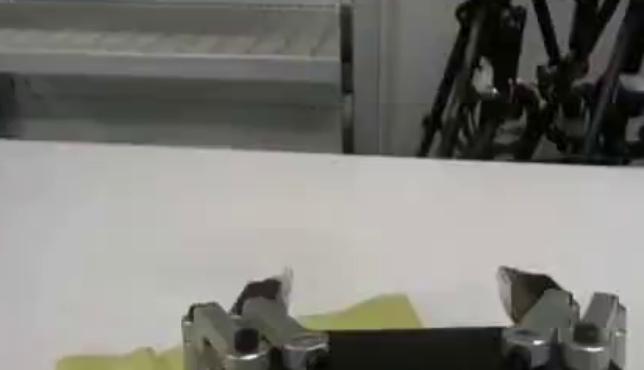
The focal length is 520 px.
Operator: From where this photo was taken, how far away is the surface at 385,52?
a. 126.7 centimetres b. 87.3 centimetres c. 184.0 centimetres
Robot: a.
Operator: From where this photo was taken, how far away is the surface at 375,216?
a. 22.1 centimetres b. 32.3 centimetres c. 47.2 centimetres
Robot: b.
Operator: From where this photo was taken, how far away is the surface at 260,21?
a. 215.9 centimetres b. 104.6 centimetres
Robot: b.
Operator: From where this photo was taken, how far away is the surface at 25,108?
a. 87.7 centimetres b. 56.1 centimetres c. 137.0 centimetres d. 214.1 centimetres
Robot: c.
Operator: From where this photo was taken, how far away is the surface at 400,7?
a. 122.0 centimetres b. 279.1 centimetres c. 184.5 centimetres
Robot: a.
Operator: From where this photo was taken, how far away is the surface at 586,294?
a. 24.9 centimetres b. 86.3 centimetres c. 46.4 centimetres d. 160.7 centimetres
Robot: a.
